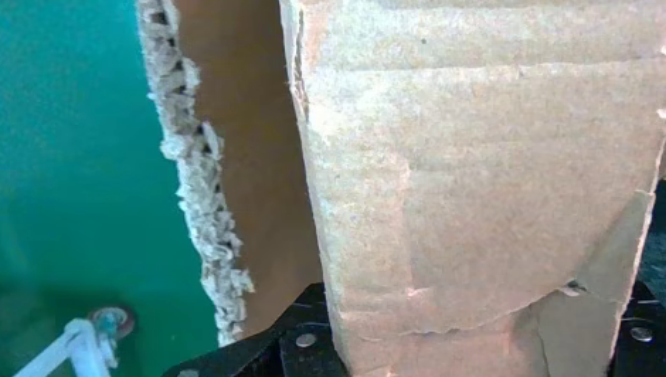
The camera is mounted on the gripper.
Who's farther from the camera here, point (187, 279) or point (30, 318)?
Point (30, 318).

What's the camera depth reading for point (72, 33) (m)? A rough figure will do.
1.3 metres.

From this vantage point, how far off is point (44, 169) (m)? A rough figure will do.
1.4 metres.

Point (19, 230) is how far from point (72, 33) (m)? A rough figure will do.
0.6 metres.

Estimate depth: point (72, 165). I need it in m. A rough figure will do.
1.4 metres.

Say which is nearer to the lens: point (19, 230) or point (115, 98).
Point (115, 98).

Measure point (30, 318) to point (72, 165), straight line. I need it in m. A rough figure will do.
0.5 metres.

